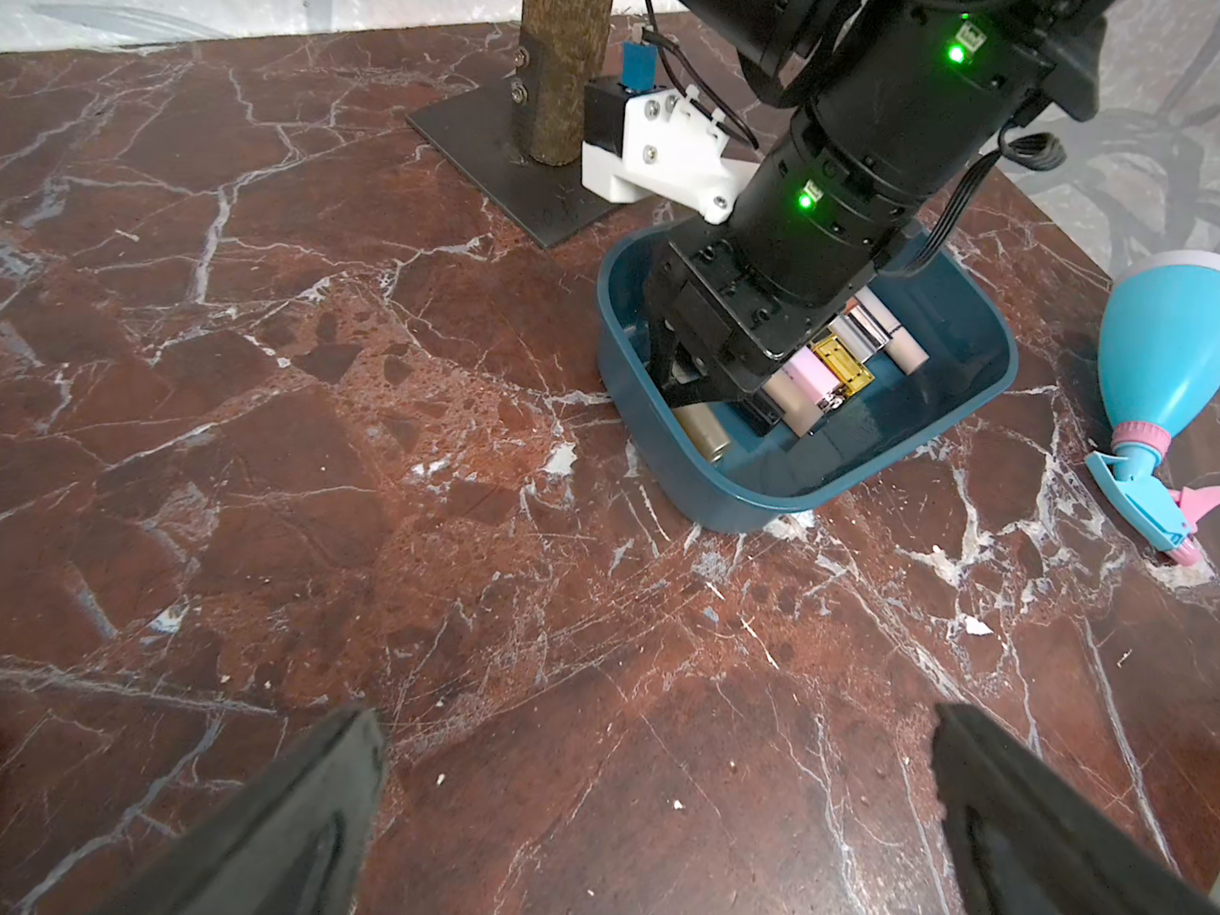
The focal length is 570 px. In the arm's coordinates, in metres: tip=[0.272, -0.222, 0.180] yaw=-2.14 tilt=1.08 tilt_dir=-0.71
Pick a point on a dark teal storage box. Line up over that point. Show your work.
Dark teal storage box: pixel (777, 474)
Spot straight below the gripper: (543, 784)
Error right in the image ≈ 0.120 m
Error up in the image ≈ 0.147 m
Image right, in the arm's axes = (cos(yaw), sin(yaw)) = (cos(-2.14), sin(-2.14)) = (-0.539, -0.842)
Image up, in the arm's axes = (-sin(yaw), cos(yaw)) = (0.842, -0.539)
Move = error right * image right + error up * image up = 0.120 * (-0.539, -0.842) + 0.147 * (0.842, -0.539) = (0.059, -0.180) m
New position = tip + move = (0.272, -0.222) + (0.059, -0.180) = (0.331, -0.402) m
Distance to move = sqrt(0.059^2 + (-0.180)^2) = 0.189 m
Lined up before the move (within 0.02 m)? 0.189 >= 0.02, so no
